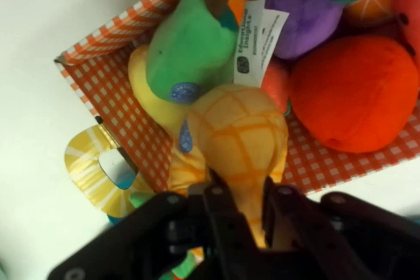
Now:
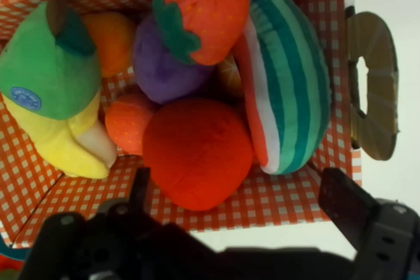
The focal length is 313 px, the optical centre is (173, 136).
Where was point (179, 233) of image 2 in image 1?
on the gripper
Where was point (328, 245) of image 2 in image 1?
out of view
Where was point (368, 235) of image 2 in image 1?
on the gripper
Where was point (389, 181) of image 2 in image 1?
out of view
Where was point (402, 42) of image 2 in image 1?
out of view
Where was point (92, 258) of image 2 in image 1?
on the gripper
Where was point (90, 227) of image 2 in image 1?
on the gripper
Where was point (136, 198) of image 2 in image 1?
on the gripper
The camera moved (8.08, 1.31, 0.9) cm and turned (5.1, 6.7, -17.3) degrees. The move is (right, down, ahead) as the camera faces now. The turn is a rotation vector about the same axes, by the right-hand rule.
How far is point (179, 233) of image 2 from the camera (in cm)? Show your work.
Match in image 1: it moves with the camera, so can't triangulate
Estimated depth ≈ 9.4 cm
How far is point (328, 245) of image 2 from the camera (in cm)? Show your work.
Match in image 1: out of view, so can't triangulate
Estimated depth ≈ 34.8 cm
